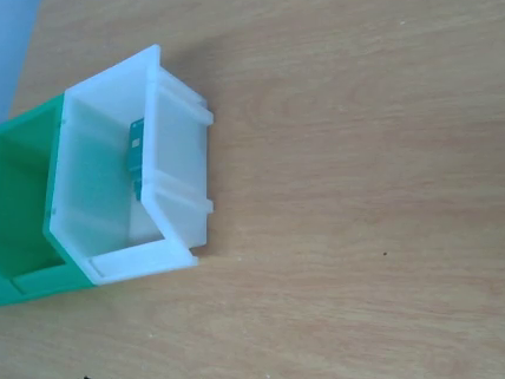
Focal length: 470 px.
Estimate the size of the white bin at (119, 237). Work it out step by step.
Actual span ~ 18.9 cm
Edge pixels: (129, 58), (129, 278)
Span in the image = 278 - 58 = 220 px
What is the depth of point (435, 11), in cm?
35.1
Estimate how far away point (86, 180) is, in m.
0.43
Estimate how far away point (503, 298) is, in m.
0.28
